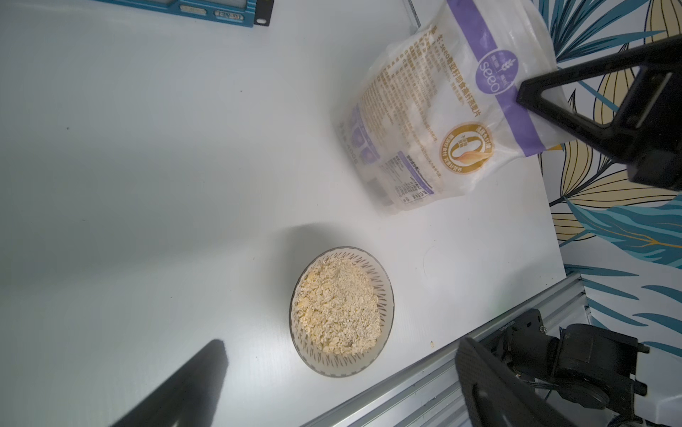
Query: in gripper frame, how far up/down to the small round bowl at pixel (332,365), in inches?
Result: down: 5 in
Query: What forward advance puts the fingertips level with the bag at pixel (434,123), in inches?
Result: 7 in
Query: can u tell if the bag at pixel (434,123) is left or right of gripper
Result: right
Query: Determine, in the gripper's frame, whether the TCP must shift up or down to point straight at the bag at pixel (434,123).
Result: up
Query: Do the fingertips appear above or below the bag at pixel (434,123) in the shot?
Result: below
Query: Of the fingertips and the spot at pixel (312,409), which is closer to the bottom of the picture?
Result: the spot at pixel (312,409)
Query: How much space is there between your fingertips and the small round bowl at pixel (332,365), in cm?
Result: 16 cm
